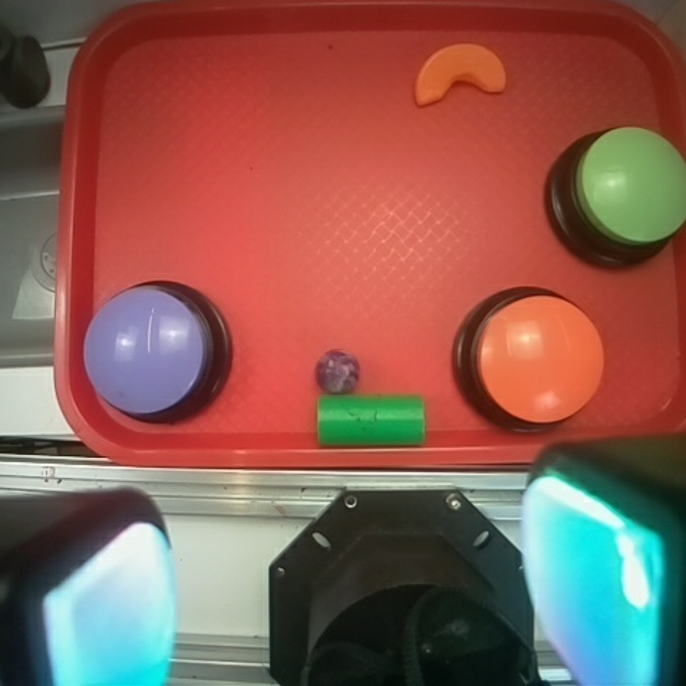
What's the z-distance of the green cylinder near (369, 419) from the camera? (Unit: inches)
10.4 in.
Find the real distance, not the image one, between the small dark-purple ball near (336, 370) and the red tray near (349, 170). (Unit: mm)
130 mm.
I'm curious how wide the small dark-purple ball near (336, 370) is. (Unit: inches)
1.0 in.
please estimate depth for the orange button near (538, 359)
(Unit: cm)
25.7 cm.
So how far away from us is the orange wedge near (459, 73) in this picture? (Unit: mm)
302 mm.
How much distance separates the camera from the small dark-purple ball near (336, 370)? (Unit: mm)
273 mm.
